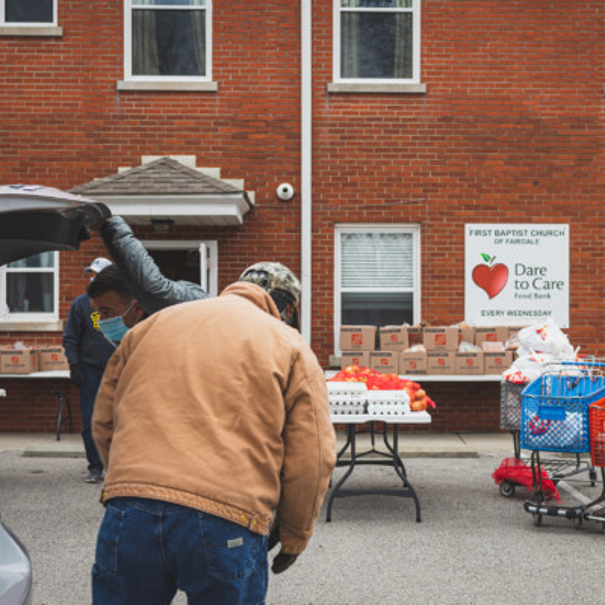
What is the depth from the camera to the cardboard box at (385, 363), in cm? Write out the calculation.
Edge pixels: (369, 362), (398, 362)
Physical span parallel to the image plane ≈ 38.7 cm
Apparent span = 398 - 369 = 29 px
Focal length ≈ 800 px
Depth = focal length · physical span / apparent span = 800 · 38.7 / 29 = 1067.6 cm
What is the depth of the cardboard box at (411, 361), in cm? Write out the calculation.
Edge pixels: (398, 361), (427, 361)
Physical span parallel to the image plane ≈ 37.8 cm
Apparent span = 427 - 398 = 29 px
Depth = focal length · physical span / apparent span = 800 · 37.8 / 29 = 1042.8 cm
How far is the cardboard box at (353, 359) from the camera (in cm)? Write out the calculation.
Edge pixels: (340, 359), (369, 359)
Physical span parallel to the image plane ≈ 38.8 cm
Apparent span = 369 - 340 = 29 px
Depth = focal length · physical span / apparent span = 800 · 38.8 / 29 = 1070.3 cm
